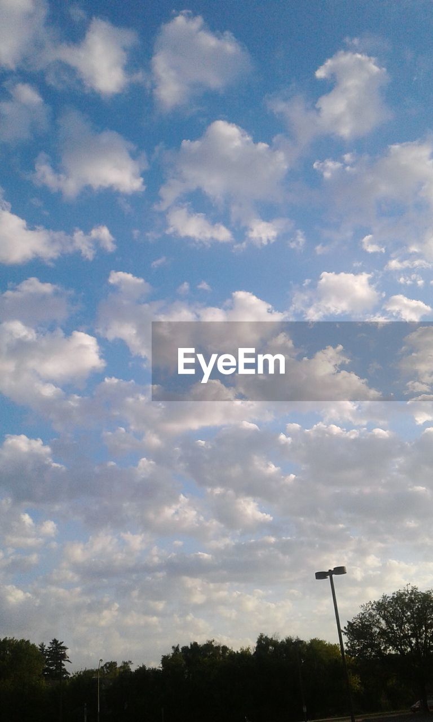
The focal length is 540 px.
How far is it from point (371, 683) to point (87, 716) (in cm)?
3965

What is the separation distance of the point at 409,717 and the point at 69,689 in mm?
48257

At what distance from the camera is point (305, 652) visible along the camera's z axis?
71.1 m

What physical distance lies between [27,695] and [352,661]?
155 ft

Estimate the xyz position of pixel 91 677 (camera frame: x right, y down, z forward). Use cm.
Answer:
(-1843, 4644, 7969)

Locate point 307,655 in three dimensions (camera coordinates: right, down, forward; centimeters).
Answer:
(1182, 3816, 7038)

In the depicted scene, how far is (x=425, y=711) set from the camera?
188 ft

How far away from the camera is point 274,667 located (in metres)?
68.3

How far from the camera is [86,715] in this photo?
73750mm

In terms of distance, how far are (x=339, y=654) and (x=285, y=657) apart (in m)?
7.55

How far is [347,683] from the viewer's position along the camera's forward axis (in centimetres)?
2878

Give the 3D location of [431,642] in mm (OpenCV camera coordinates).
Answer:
(23625, 30870, 59562)

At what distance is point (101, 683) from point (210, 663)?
1835 centimetres

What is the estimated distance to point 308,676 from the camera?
66750mm

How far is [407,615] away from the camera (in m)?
61.3

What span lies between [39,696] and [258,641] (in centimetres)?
3241

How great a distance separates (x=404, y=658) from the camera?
59.4 metres

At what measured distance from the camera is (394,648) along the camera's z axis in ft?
197
